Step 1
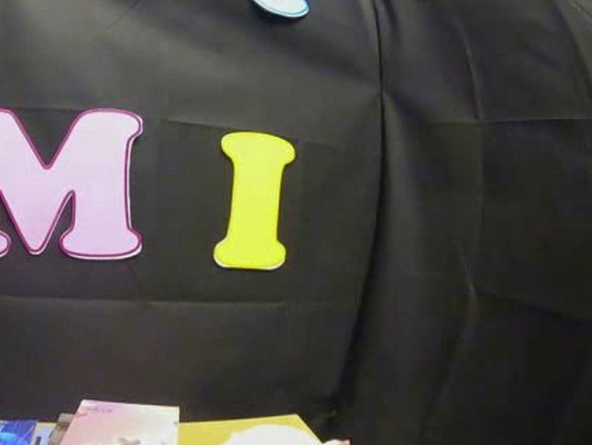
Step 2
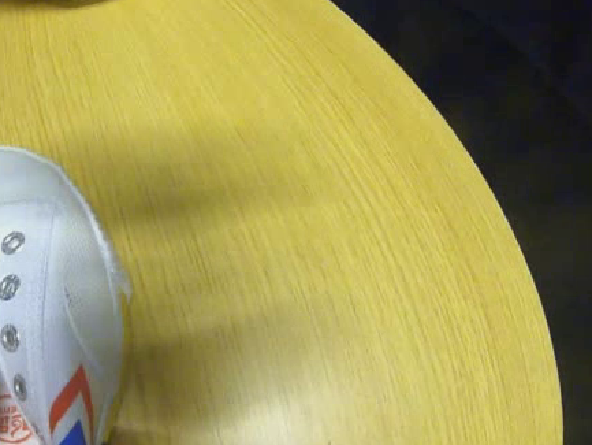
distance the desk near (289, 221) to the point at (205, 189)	4 cm
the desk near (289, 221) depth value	22 cm
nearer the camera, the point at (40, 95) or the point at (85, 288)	the point at (85, 288)
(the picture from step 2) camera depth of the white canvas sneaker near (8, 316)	11 cm
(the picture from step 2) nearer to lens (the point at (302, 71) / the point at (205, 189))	the point at (205, 189)
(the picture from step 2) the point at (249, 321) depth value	19 cm
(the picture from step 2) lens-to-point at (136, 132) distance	23 cm
